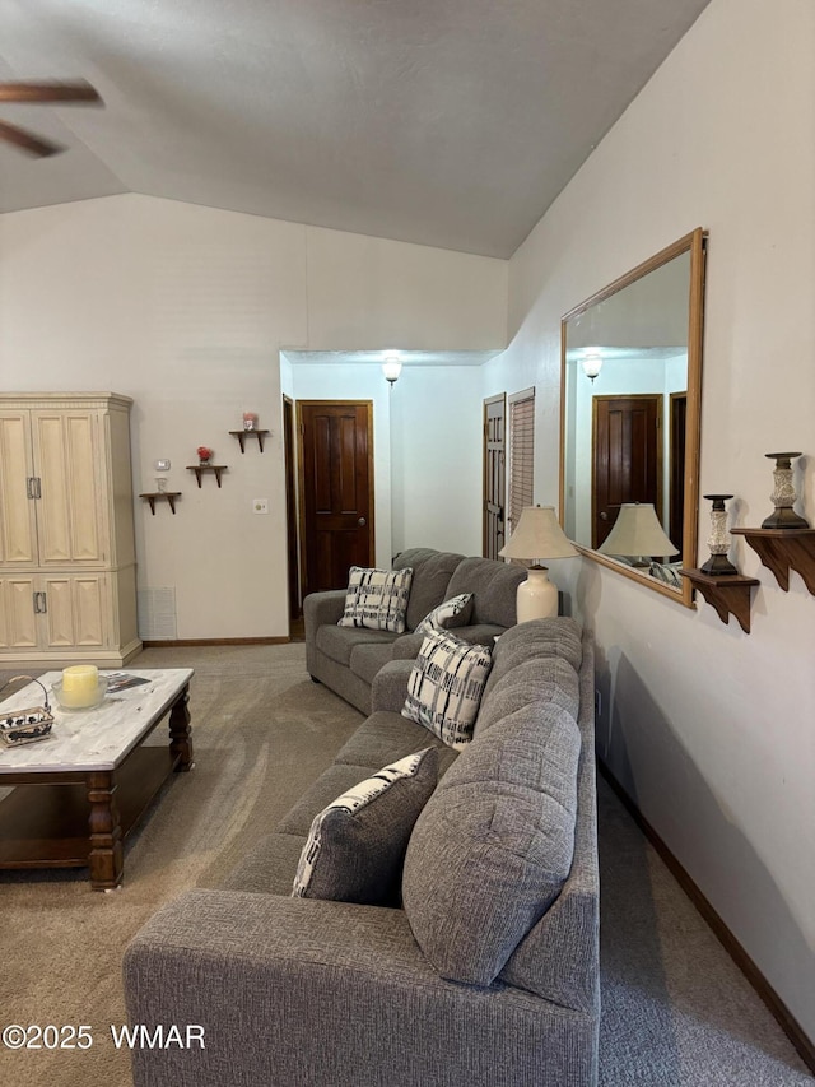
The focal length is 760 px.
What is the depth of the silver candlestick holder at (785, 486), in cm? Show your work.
Edge pixels: (785, 452), (785, 529)
Real size ≈ 18.3 cm
Size in pixels = 529 − 452 = 77 px
Distance from the camera = focal length × real size ÷ size in pixels = 760 × 18.3 ÷ 77 = 180.6 cm
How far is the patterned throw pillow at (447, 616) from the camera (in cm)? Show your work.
Edge pixels: (414, 630), (471, 607)
Real size ≈ 30.5 cm
Size in pixels = √((471 − 414)² + (630 − 607)²) = 61 px
Distance from the camera = focal length × real size ÷ size in pixels = 760 × 30.5 ÷ 61 = 380.0 cm
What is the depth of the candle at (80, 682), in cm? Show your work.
Edge pixels: (61, 681), (99, 681)
Real size ≈ 15.4 cm
Size in pixels = 99 − 61 = 38 px
Distance from the camera = focal length × real size ÷ size in pixels = 760 × 15.4 ÷ 38 = 308.0 cm
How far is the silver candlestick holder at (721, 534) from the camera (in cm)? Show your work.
Edge pixels: (716, 494), (719, 576)
Real size ≈ 23.0 cm
Size in pixels = √((719 − 716)² + (576 − 494)²) = 82 px
Distance from the camera = focal length × real size ÷ size in pixels = 760 × 23.0 ÷ 82 = 213.2 cm
